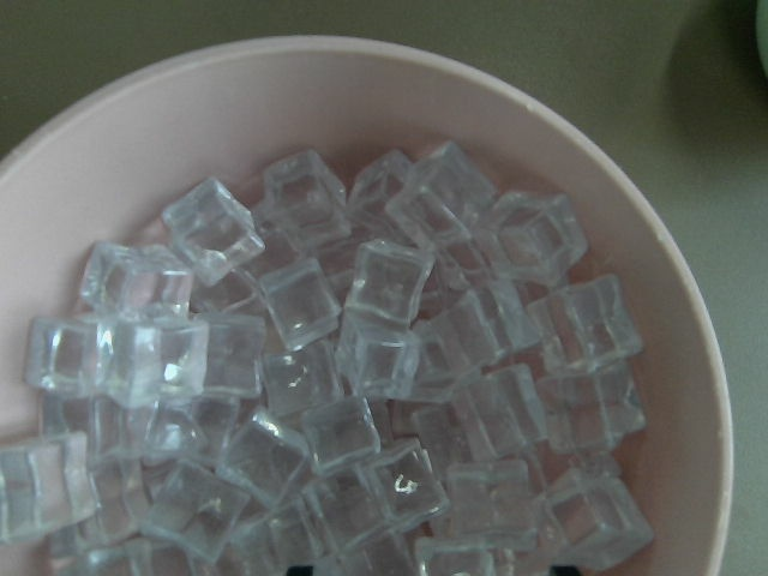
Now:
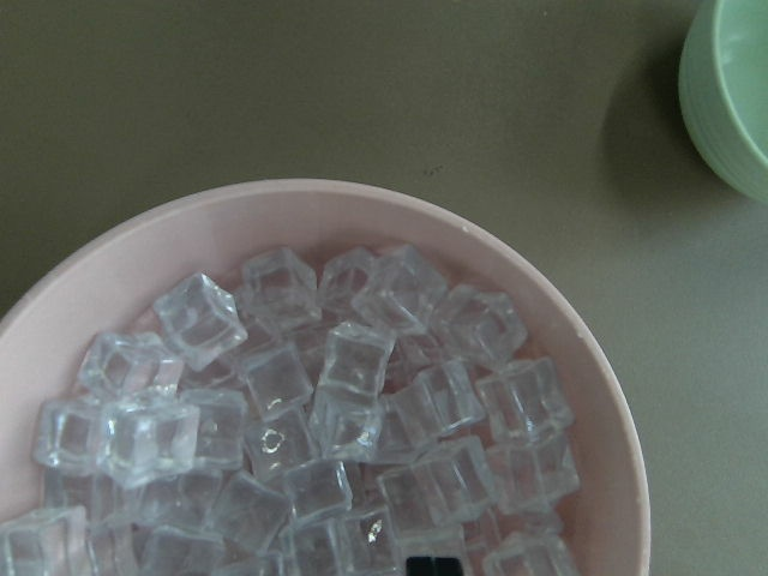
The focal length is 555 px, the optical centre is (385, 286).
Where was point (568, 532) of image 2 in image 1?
[627, 476]
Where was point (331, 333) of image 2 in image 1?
[362, 247]
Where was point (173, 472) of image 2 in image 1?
[181, 395]
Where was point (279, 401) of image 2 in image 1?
[302, 325]
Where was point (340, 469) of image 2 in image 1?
[366, 411]
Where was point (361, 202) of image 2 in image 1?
[401, 79]
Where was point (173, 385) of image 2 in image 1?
[184, 304]
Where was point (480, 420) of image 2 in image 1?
[531, 346]
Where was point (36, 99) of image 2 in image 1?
[35, 2]
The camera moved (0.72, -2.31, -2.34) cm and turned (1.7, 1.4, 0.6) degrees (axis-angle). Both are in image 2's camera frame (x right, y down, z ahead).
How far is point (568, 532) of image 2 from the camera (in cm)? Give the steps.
Match in image 1: (627, 476)
Lens distortion: small
Corrected for the turn = (627, 476) rotated by (-1.7, -1.4, -0.6) degrees = (616, 490)
Parallax in x = 616 - 568 = 48 px
Pixels from centre = 616 - 385 = 231 px
Depth = (focal length * move right - pixels from centre * move ahead) / parallax = (555 * 0.72 - 231 * (-2.34)) / 48 = (399.6 - (-540.54)) / 48 = 940.14 / 48 = 19.6 cm
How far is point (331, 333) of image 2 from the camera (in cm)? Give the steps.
Match in image 1: (362, 247)
Lens distortion: small
Corrected for the turn = (362, 247) rotated by (-1.7, -1.4, -0.6) degrees = (348, 264)
Parallax in y = 264 - 333 = -69 px
Pixels from centre = 264 - 286 = -22 px
Depth = (focal length * move down - pixels from centre * move ahead) / parallax = (555 * (-2.31) - (-22) * (-2.34)) / (-69) = (-1282.05 - 51.48) / (-69) = -1333.53 / (-69) = 19.3 cm
